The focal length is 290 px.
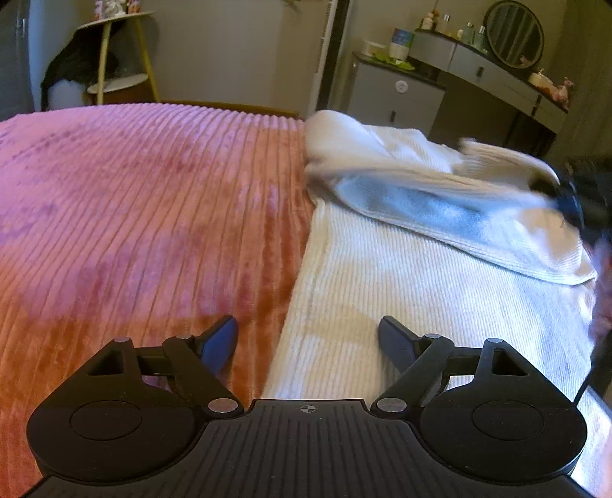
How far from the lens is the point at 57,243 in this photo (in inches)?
5.56

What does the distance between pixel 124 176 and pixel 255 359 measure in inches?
7.53

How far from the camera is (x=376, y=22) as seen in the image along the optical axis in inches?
41.49

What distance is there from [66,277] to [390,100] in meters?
1.23

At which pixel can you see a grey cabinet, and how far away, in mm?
(397, 95), 1024 mm

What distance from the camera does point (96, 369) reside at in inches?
2.61

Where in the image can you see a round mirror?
(513, 34)

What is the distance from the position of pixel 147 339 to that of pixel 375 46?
1.47 metres

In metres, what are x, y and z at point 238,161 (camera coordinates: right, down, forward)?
(-0.059, -0.083, 0.248)

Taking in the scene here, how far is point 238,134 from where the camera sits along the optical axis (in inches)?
11.28

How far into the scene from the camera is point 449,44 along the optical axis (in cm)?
83.5

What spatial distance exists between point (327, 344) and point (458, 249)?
14.9 centimetres

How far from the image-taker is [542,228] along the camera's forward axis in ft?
0.90

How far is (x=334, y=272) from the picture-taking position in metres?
0.16

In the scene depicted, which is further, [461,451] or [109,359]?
[109,359]

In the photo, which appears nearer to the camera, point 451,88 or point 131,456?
point 131,456

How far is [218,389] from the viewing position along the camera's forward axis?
0.07 m

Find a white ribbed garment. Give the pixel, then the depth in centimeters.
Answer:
[420, 306], 15.9 centimeters

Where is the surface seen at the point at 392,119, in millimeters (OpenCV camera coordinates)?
(379, -572, 1107)

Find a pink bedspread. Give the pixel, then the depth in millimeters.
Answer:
(134, 211), 175 millimeters

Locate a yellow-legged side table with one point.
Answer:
[103, 59]
